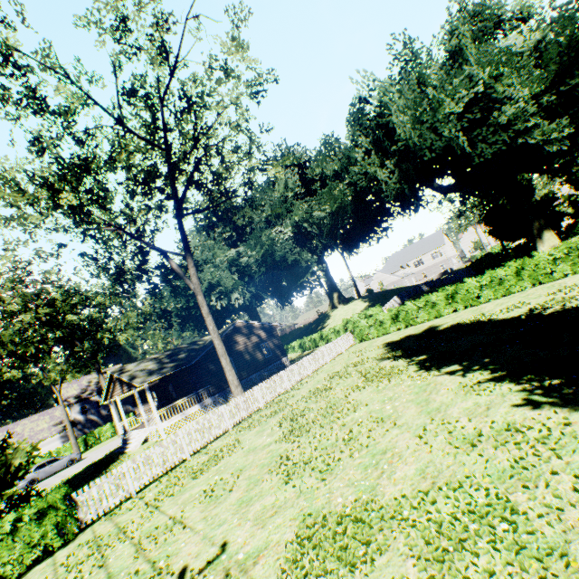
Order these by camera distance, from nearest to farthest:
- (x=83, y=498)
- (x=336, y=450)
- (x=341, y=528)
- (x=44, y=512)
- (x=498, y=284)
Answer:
(x=341, y=528), (x=336, y=450), (x=44, y=512), (x=83, y=498), (x=498, y=284)

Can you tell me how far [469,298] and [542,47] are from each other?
1896 centimetres

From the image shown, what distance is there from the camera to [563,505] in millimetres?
3963

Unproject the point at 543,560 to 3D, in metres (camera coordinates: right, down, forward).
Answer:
(3.00, 3.20, 3.42)

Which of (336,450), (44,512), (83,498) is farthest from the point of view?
(83,498)

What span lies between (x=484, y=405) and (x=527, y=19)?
41.1 meters

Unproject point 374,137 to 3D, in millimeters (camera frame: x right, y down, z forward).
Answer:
(8887, -15752, 30094)

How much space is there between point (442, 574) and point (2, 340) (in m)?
47.9

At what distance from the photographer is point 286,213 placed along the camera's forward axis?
4181cm

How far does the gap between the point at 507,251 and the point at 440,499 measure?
4718cm

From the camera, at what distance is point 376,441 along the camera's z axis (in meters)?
7.85

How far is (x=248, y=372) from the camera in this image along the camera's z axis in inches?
1136

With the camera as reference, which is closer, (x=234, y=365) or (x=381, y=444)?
(x=381, y=444)

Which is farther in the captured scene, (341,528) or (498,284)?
(498,284)

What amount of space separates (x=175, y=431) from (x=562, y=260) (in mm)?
28466

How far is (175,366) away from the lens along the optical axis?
2420 cm

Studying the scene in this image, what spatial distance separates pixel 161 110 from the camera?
1511 cm

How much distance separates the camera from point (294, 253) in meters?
38.7

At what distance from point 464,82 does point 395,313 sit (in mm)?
17660

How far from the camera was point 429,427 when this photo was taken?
24.2 feet

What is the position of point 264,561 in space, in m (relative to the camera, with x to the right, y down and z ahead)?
(-0.46, 4.99, 5.31)

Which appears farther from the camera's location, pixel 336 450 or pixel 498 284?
pixel 498 284

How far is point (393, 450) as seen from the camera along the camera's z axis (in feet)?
23.2
